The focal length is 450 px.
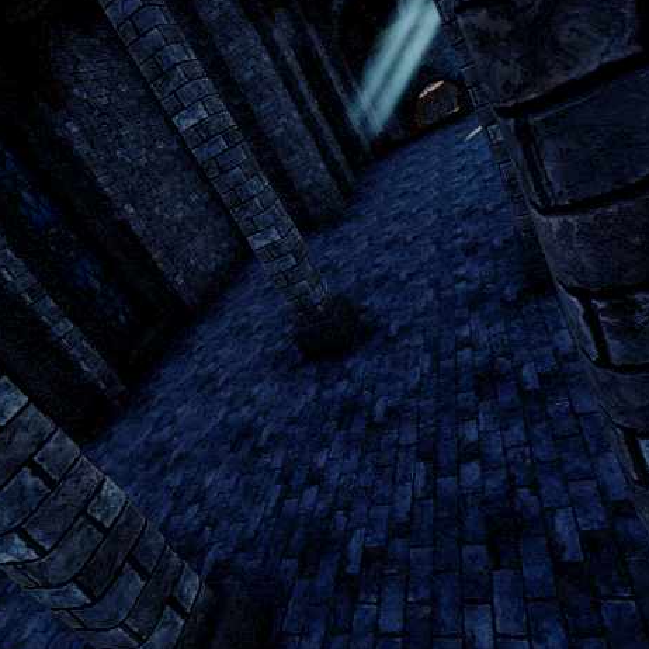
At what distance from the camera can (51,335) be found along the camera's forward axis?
7.67 m

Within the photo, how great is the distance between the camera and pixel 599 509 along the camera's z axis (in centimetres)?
299

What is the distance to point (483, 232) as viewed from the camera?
277 inches

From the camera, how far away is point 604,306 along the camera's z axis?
37.0 inches

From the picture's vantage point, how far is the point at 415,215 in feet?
30.4

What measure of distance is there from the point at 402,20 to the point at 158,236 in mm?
14018

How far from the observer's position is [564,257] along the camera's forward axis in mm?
935

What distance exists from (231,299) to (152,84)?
633 centimetres

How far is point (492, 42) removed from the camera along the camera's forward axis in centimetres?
74

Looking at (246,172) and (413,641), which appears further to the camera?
(246,172)

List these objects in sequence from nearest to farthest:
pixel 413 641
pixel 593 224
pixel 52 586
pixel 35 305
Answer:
1. pixel 593 224
2. pixel 52 586
3. pixel 413 641
4. pixel 35 305

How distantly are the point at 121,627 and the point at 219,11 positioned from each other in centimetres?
1159

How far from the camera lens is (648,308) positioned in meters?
0.91

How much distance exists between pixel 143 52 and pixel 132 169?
626 centimetres

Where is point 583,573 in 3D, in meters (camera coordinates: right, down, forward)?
(1.49, 1.42, 2.76)

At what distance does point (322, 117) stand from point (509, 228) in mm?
8502

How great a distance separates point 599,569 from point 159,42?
5804 mm

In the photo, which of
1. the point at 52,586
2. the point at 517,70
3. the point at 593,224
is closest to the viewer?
the point at 517,70

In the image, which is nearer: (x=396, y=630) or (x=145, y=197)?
(x=396, y=630)

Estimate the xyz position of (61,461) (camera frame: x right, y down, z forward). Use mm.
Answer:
(-1419, 724, 2486)

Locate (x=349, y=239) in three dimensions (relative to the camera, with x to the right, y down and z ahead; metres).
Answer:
(0.56, -1.98, 10.14)

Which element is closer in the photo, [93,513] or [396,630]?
[93,513]

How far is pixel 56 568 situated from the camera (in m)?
2.39
